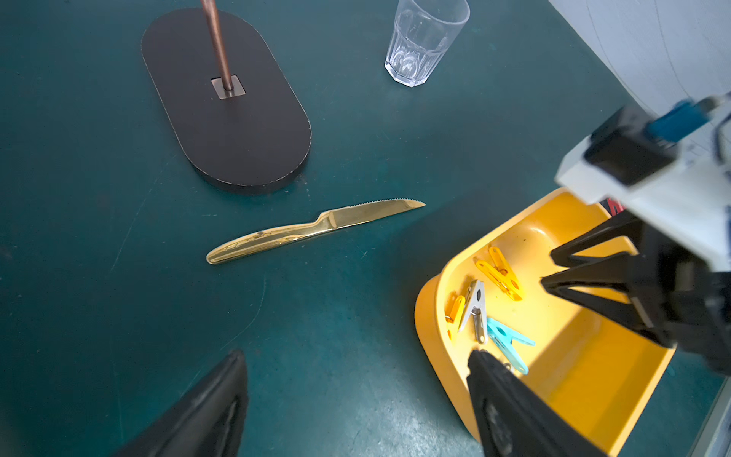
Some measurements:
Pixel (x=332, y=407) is 0.0 cm above the table.
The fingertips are 12.7 cm off the table.
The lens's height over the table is 23.0 cm.
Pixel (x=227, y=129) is 1.7 cm above the table.
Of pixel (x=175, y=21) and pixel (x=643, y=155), pixel (x=175, y=21) is lower.
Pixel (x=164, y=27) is 1.7 cm above the table.
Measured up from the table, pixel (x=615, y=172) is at 15.3 cm.
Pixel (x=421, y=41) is 5.5 cm above the table.
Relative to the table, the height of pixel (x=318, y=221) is 0.0 cm.
